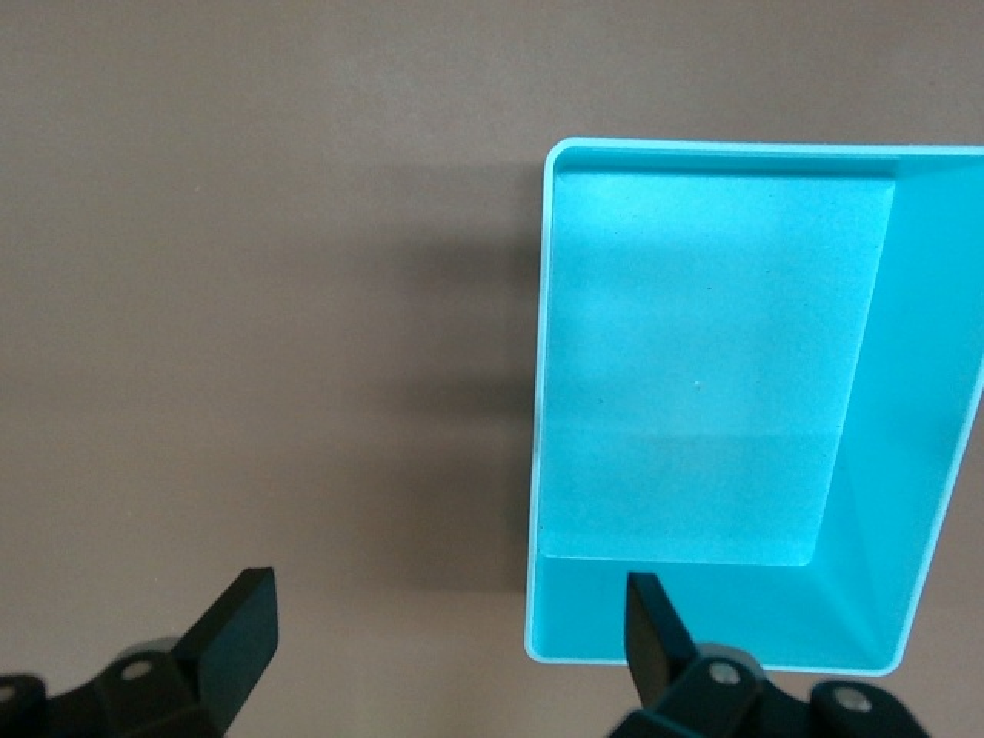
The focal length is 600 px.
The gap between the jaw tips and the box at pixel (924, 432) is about 32.7 cm.
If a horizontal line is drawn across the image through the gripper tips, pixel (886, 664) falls below it.
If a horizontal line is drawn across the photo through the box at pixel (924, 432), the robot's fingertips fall below it.
